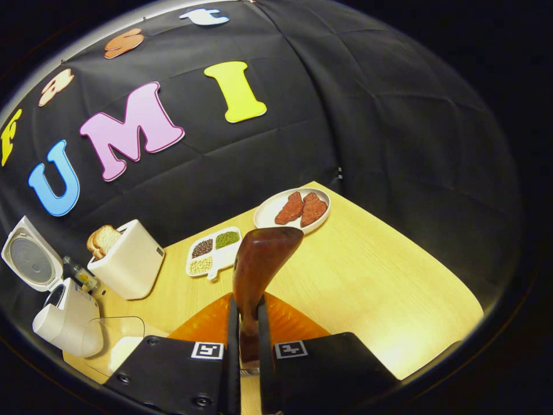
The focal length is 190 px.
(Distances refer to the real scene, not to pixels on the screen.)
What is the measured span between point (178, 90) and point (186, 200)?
46.9cm

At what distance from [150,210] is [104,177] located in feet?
0.81

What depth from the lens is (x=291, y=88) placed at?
59.4cm

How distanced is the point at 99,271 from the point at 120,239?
116 mm

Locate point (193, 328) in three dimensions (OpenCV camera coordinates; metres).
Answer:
(-0.042, 0.077, 0.074)

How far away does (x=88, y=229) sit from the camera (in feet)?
1.55

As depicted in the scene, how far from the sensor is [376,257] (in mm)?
266

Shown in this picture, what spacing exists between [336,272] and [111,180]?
0.76 metres

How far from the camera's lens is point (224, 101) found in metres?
0.53

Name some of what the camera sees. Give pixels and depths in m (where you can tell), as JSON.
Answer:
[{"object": "wooden spoon", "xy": [257, 271], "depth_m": 0.092}, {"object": "clear container", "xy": [113, 340]}, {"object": "cooker", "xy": [67, 317]}]

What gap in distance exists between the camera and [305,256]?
332 mm

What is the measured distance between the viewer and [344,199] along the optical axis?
44.6 centimetres

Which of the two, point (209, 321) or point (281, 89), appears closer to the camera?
point (209, 321)

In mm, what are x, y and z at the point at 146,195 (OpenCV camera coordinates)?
(-462, -54, 545)

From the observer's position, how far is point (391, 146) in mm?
535

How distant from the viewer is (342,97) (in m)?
0.58

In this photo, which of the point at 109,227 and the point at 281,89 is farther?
the point at 281,89

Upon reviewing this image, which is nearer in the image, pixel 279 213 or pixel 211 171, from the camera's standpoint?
pixel 279 213
